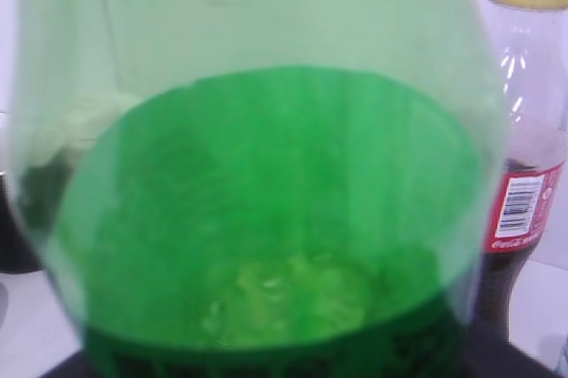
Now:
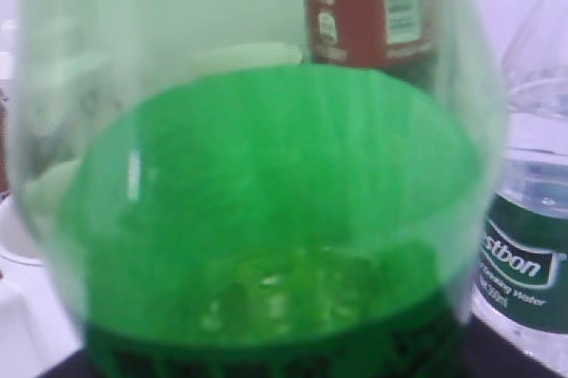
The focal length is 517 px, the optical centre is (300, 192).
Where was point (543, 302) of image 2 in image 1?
out of view
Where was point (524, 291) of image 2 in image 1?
out of view
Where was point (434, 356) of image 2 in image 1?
on the gripper
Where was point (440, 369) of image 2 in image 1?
on the gripper
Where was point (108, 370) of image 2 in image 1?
on the gripper
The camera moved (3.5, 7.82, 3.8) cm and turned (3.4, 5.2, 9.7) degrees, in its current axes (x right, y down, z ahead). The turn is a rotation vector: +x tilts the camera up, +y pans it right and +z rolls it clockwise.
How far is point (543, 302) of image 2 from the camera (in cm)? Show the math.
Match in image 1: out of view, so can't triangulate
Depth ≈ 17.3 cm
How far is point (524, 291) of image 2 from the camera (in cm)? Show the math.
Match in image 1: out of view, so can't triangulate
Depth ≈ 17.5 cm
